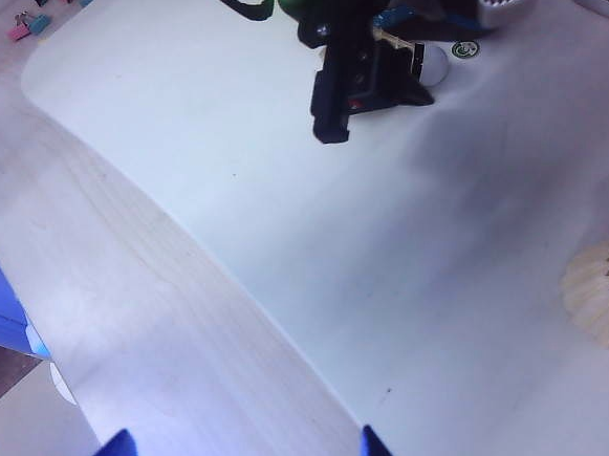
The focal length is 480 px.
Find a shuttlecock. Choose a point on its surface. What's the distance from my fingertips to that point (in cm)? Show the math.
Where the fingertips would meet: at (250, 433), depth ≈ 9.6 cm
Shuttlecock: at (593, 285), depth ≈ 24.7 cm
Forward = object depth − fingertip depth = 24.7 − 9.6 = 15.1 cm
Right of the fingertips ≈ 16.3 cm
Down from the fingertips ≈ -1.8 cm
Straight-line distance = √(forward² + right² + down²) = √(15.1² + 16.3² + (-1.8)²) = 22.3 cm
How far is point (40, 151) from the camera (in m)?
0.50
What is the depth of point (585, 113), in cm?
29.2
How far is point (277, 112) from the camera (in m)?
0.36
